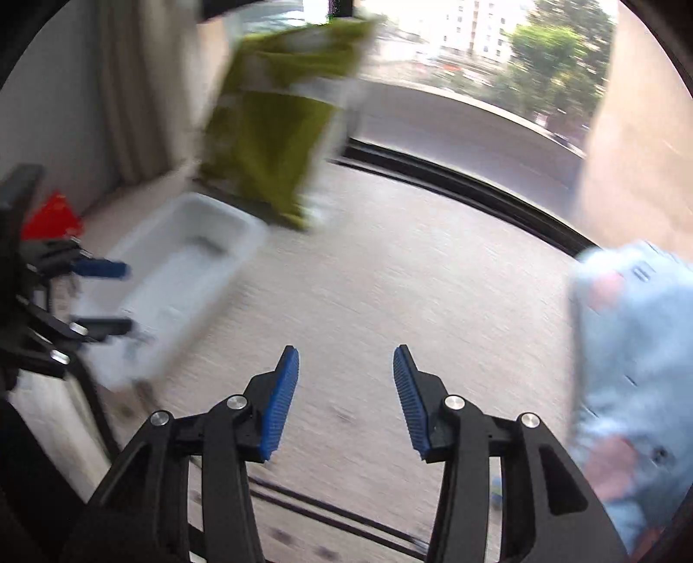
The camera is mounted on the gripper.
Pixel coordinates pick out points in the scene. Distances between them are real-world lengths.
The spot at pixel [429, 171] lies at a distance from the spot at pixel [212, 163] of about seventeen inches.
Seen from the camera, the spot at pixel [176, 151] lies at a depth of twenty-one inches.
Between the spot at pixel [428, 326] and the spot at pixel [482, 201], the greater distance from the camera belongs to the spot at pixel [482, 201].
Between the spot at pixel [429, 171] and the spot at pixel [468, 103], the one that lies farther from the camera is the spot at pixel [429, 171].
In the real scene, the spot at pixel [428, 326] and the spot at pixel [176, 151] are separated by twenty-nine inches, point to point.
